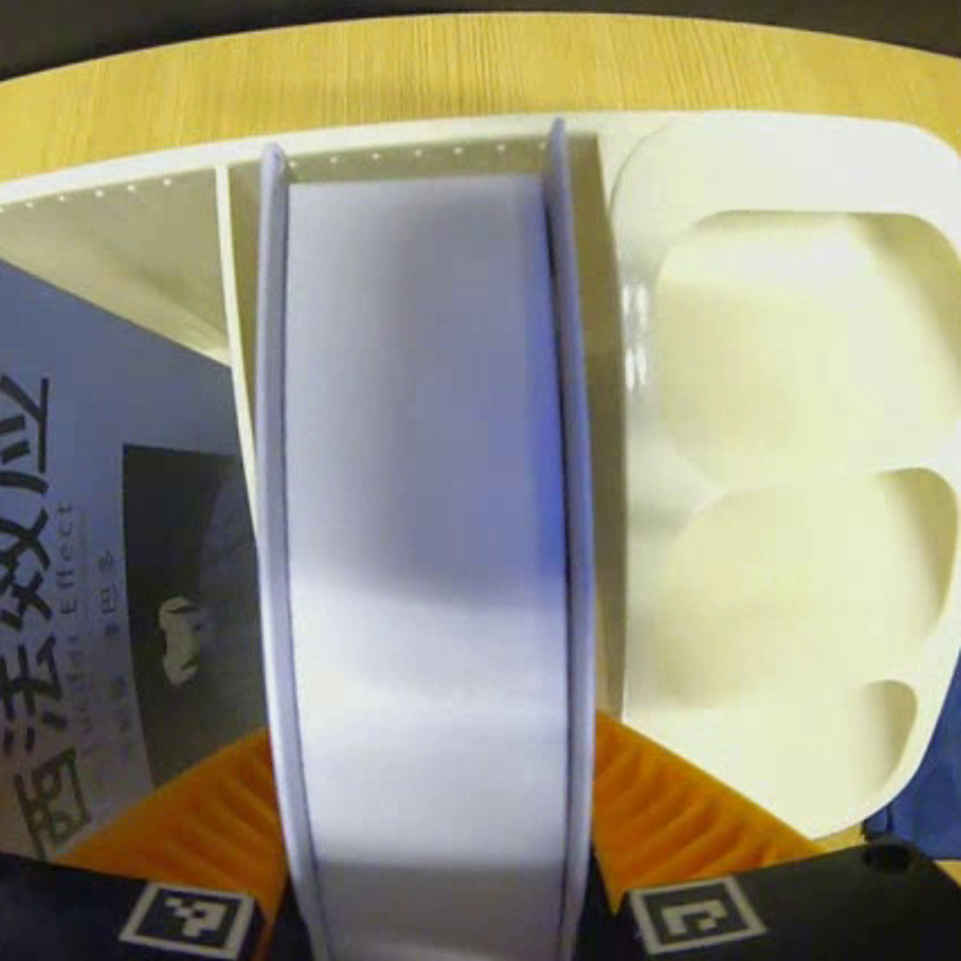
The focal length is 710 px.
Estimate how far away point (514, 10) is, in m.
0.311
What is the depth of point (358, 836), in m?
0.083
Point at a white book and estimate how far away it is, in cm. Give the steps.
Pixel: (417, 536)
Edges: (270, 621), (589, 611)
Size in pixels = √((589 − 270)² + (621 − 611)²) = 319 px
True size ≈ 4.2 cm
Depth = focal length × true size ÷ size in pixels = 710 × 4.2 ÷ 319 = 9.3 cm
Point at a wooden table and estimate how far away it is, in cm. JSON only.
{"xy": [408, 68], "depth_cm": 30.5}
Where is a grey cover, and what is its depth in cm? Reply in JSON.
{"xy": [23, 561], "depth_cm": 9.7}
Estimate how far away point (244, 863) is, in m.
0.078
